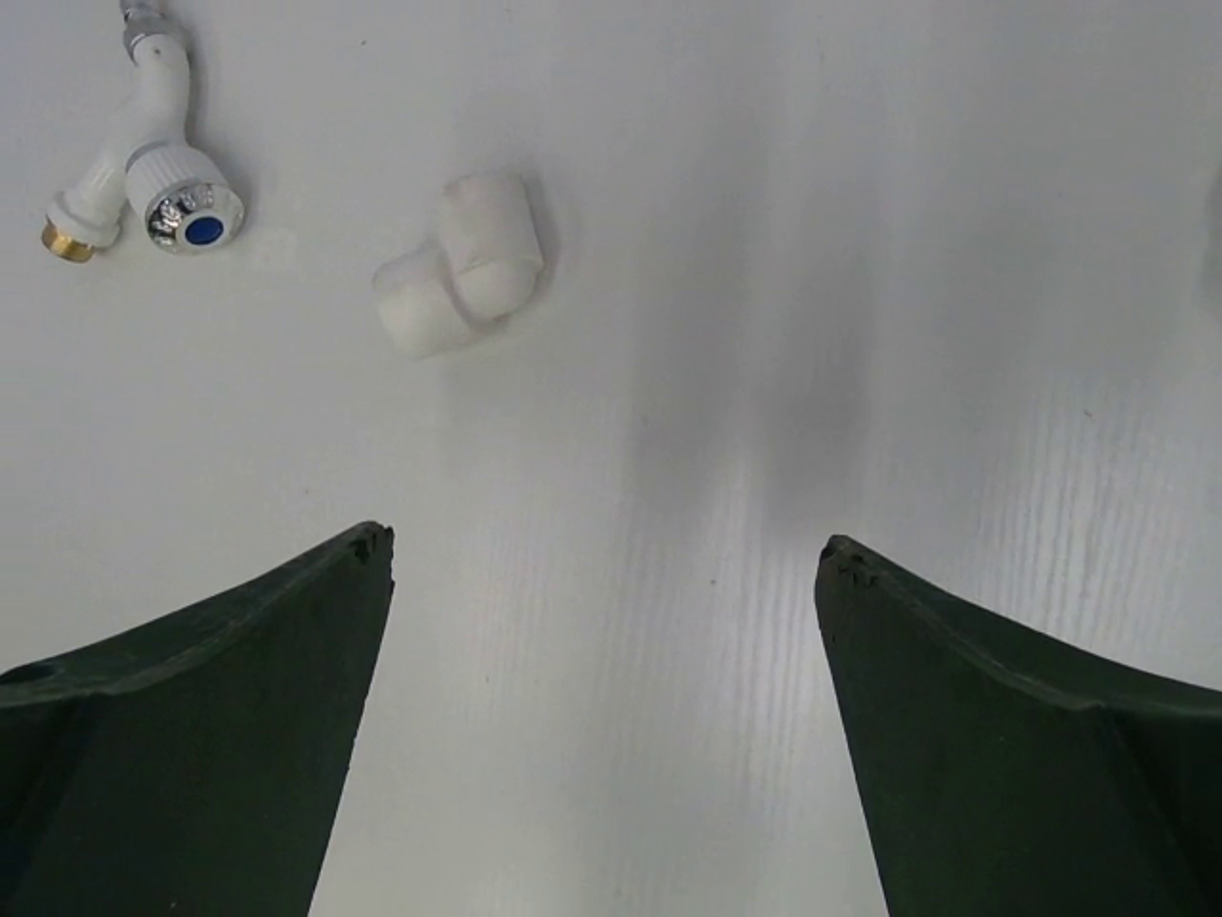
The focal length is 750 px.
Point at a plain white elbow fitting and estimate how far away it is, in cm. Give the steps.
Position in the image: (485, 228)
Opposite edges: (473, 176), (507, 313)
Apparent size = sqrt((507 - 473)**2 + (313 - 176)**2) = 141 px
True size ~ 4.8 cm
Depth = focal length * true size / apparent size = 750 * 4.8 / 141 = 25.5 cm
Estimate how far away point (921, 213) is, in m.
0.233
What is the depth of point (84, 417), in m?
0.365
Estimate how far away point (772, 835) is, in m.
0.270
